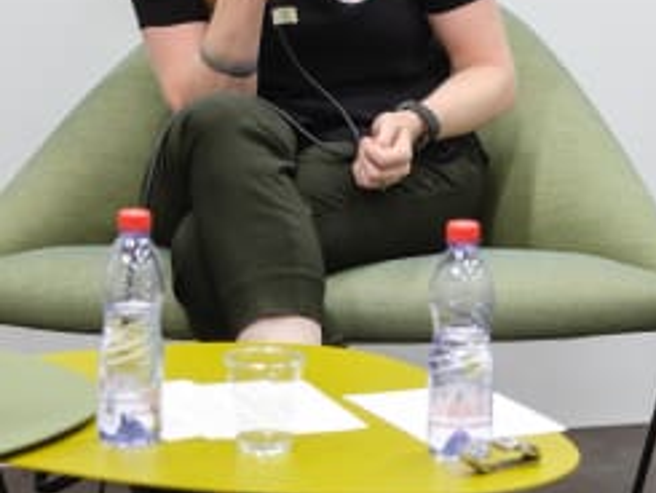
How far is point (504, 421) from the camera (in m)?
2.32
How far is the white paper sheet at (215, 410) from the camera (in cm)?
230.3
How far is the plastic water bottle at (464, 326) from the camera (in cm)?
220.3
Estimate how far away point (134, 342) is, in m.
2.23
